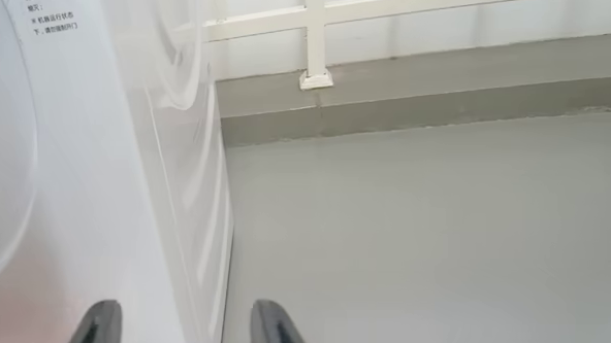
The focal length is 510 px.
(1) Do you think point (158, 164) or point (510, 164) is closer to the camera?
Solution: point (158, 164)
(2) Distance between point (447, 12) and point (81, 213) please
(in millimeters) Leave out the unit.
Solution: 1122
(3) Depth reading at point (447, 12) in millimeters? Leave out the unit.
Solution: 1313
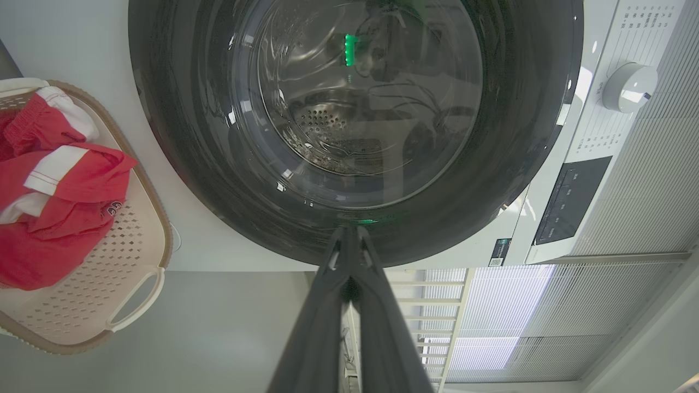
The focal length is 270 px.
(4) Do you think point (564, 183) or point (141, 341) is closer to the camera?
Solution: point (564, 183)
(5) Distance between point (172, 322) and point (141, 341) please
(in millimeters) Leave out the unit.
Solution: 92
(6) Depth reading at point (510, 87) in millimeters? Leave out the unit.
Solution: 288
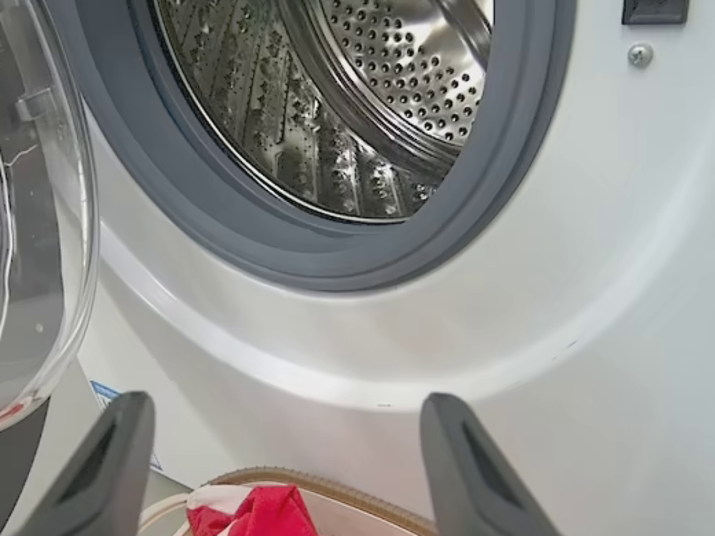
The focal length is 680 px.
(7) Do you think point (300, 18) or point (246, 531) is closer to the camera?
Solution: point (246, 531)
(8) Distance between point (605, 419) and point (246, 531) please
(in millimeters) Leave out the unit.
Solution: 223
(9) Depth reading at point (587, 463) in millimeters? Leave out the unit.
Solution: 378
